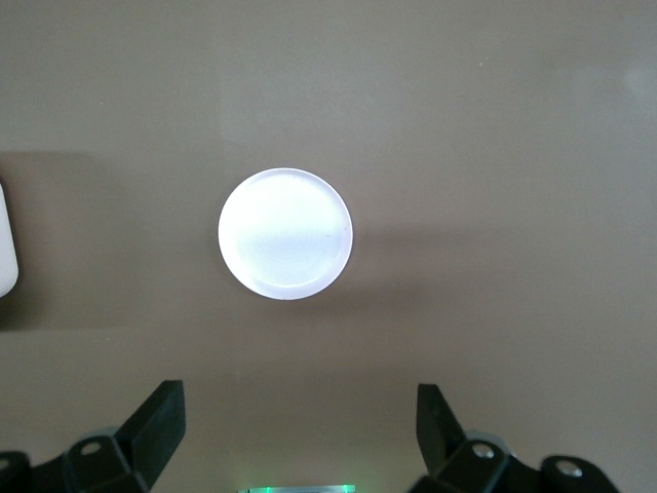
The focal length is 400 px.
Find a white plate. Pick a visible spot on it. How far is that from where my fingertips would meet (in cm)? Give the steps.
Where the fingertips would meet: at (304, 393), depth ~ 16.4 cm
White plate: at (284, 233), depth ~ 56.6 cm
Ahead = object depth - fingertip depth = 56.6 - 16.4 = 40.2 cm
Right of the fingertips ~ -5.5 cm
Down from the fingertips ~ -8.1 cm
Total distance = sqrt(ahead**2 + right**2 + down**2) = sqrt(40.2**2 + (-5.5)**2 + (-8.1)**2) = 41.4 cm
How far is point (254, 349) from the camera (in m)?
0.607
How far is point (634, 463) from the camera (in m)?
0.653
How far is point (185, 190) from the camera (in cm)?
55.4
